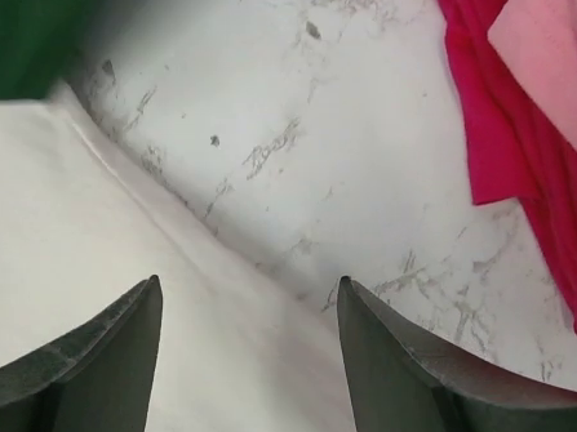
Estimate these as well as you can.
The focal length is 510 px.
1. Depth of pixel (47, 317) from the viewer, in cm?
24.2 centimetres
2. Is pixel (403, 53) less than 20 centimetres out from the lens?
no
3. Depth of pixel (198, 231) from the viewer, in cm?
25.7 centimetres
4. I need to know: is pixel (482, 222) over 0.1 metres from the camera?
yes
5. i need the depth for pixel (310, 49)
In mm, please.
274 millimetres
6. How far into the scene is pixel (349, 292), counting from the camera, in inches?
5.5 inches
